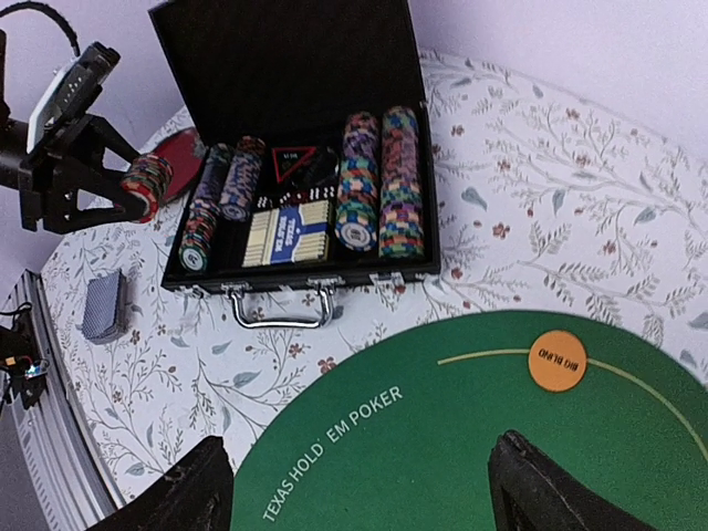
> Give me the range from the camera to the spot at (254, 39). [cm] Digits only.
36.9
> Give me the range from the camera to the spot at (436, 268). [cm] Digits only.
30.4
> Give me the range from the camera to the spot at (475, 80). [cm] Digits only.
43.8
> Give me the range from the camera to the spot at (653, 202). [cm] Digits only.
29.6
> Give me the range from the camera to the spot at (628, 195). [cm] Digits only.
30.8
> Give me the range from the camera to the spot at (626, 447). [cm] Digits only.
21.4
